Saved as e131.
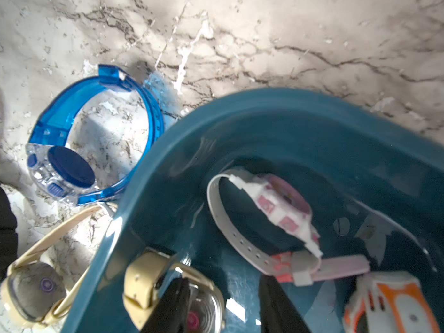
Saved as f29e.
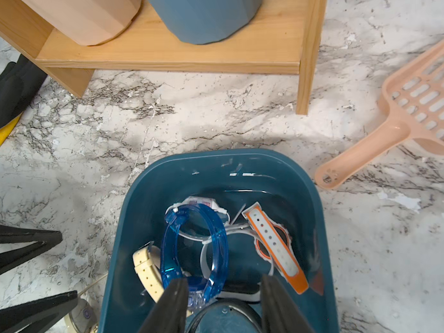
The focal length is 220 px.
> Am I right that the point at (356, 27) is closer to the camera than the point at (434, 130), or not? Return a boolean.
false
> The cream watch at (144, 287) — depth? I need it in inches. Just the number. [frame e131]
3.2
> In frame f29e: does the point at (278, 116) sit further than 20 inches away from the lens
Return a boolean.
false
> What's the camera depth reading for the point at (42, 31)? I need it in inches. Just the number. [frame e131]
5.9
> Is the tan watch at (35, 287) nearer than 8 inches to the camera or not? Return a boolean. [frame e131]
true
